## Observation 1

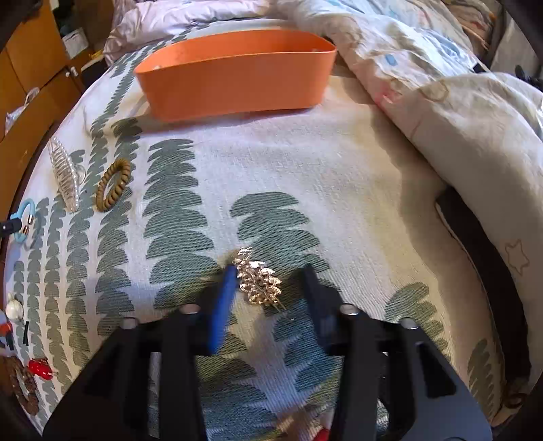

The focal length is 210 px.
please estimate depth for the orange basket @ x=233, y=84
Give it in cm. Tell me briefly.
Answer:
About 15.4 cm from the camera.
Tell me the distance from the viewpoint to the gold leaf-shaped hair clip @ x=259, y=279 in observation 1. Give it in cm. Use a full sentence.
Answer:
The gold leaf-shaped hair clip @ x=259, y=279 in observation 1 sits about 11.8 cm away.
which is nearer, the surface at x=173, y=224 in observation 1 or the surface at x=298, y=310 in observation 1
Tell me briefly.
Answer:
The surface at x=298, y=310 in observation 1 is closer.
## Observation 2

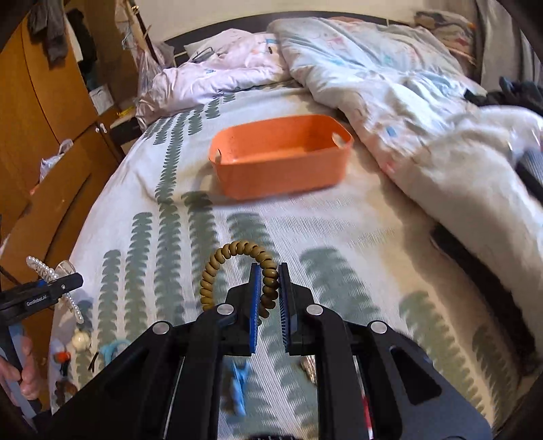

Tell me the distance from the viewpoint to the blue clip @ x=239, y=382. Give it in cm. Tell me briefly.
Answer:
Somewhere near 13.8 cm.
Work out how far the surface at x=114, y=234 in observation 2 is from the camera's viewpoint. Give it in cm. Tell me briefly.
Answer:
32.5 cm from the camera.
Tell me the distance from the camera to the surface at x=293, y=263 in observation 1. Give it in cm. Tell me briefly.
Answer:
Estimated at 12.3 cm.
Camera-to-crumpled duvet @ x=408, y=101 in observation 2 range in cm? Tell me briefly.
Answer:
It's 29.2 cm away.
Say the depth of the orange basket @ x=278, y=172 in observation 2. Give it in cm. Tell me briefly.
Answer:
About 26.3 cm.
